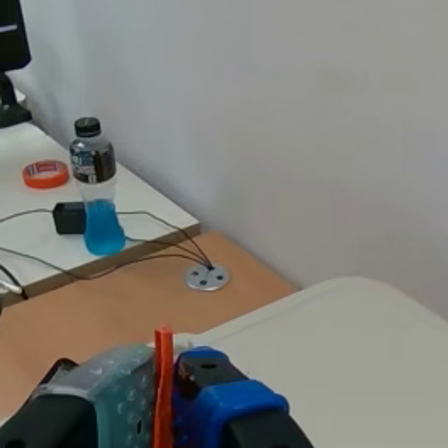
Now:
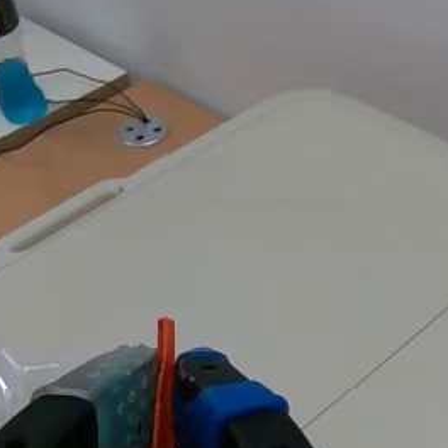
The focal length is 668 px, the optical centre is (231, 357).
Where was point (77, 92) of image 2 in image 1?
[153, 234]
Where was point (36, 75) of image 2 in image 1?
[120, 214]
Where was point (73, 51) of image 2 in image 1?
[155, 197]
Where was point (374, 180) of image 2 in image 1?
[411, 367]
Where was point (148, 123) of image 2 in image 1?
[212, 270]
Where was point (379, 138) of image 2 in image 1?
[419, 329]
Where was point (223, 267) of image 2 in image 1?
hidden
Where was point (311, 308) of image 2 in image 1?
out of view
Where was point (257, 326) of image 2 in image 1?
out of view
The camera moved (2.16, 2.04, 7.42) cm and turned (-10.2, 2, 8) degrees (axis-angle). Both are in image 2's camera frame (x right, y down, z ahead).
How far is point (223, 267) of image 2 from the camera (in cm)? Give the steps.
In image 1: hidden, so can't triangulate
Depth ≈ 47.7 cm
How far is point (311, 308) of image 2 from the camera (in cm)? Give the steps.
In image 1: out of view, so can't triangulate
Depth ≈ 44.5 cm
